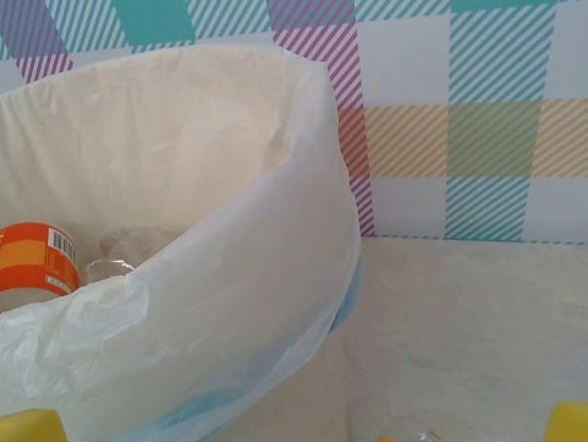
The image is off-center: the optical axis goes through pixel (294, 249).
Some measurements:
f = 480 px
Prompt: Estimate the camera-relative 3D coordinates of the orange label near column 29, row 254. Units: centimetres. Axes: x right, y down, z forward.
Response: (-16.3, 0.3, 29.3)

